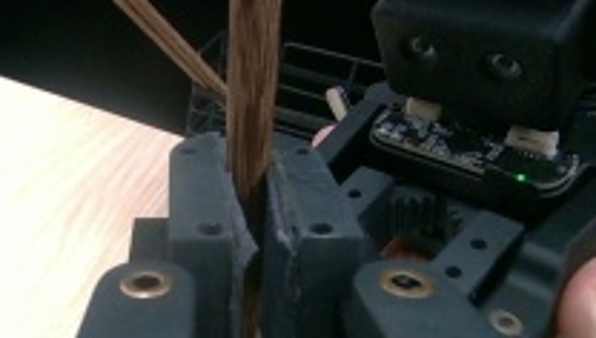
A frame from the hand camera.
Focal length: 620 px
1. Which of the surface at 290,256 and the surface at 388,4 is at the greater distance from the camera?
the surface at 388,4
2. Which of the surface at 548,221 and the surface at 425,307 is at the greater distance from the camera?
the surface at 548,221
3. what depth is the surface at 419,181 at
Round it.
17 centimeters
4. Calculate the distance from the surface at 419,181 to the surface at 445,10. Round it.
4 centimeters
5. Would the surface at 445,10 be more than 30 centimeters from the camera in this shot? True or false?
false
